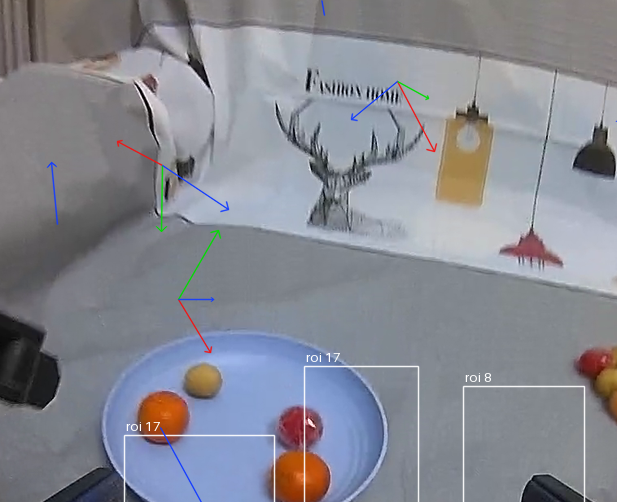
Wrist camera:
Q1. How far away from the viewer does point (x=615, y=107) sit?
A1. around 688 millimetres

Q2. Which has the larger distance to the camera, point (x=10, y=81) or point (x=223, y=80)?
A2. point (x=223, y=80)

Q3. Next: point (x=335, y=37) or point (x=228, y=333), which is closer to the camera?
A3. point (x=228, y=333)

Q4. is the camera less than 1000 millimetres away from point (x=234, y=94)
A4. yes

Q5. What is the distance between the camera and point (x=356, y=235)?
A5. around 730 millimetres

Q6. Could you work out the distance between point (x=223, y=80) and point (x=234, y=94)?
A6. around 25 millimetres

